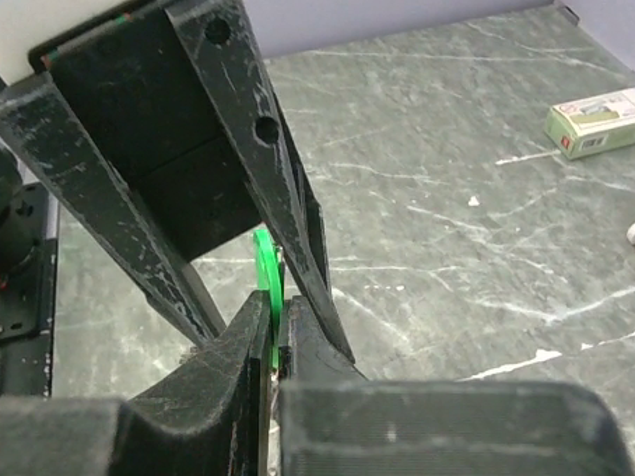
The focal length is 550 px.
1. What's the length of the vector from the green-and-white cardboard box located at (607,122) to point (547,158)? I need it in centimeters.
~7.0 centimeters
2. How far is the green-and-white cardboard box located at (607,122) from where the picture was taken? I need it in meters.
~0.595 meters
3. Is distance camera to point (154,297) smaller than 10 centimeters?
no
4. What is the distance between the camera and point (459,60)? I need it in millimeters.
~735 millimeters
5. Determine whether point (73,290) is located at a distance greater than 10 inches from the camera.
yes
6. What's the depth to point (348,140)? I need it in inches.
~25.5 inches
